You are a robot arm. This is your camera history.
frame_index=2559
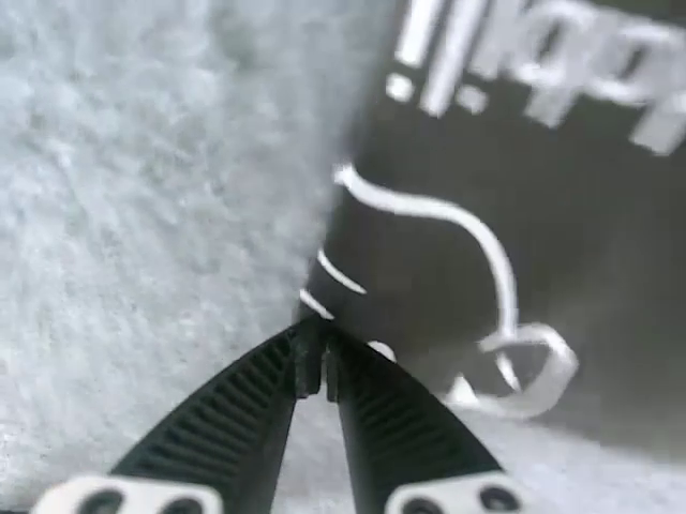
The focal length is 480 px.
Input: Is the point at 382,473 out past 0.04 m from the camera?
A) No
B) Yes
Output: B)
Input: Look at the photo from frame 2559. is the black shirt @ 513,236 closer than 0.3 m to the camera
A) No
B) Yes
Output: B)
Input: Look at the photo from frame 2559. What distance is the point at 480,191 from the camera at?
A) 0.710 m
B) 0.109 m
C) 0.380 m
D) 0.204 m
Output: B)
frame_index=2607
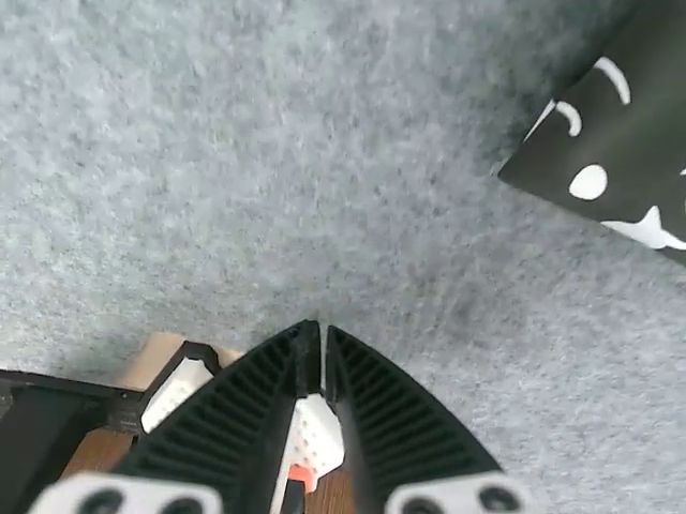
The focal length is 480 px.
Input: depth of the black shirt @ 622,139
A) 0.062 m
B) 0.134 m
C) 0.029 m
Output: B)
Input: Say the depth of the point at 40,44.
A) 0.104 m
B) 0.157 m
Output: B)
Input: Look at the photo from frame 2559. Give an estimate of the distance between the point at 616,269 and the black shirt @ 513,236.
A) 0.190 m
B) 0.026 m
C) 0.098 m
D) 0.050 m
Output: B)
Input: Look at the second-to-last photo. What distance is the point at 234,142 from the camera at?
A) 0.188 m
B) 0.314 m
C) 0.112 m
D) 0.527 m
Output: C)
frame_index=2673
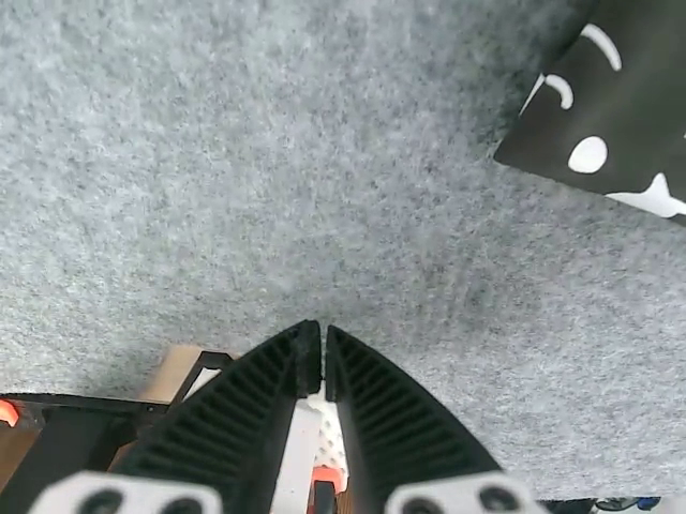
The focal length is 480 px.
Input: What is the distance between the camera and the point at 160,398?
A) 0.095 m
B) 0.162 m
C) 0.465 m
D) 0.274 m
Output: D)
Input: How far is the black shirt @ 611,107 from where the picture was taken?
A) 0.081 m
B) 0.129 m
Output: B)
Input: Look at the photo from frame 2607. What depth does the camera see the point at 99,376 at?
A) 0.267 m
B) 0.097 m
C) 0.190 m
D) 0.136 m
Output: A)
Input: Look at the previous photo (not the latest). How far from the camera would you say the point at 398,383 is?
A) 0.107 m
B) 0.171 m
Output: A)
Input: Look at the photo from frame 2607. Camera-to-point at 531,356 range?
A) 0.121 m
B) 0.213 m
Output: B)
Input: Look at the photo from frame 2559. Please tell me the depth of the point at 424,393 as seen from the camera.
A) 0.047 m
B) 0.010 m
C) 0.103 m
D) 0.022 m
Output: C)
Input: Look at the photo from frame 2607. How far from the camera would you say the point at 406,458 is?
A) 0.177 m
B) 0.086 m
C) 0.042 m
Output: B)
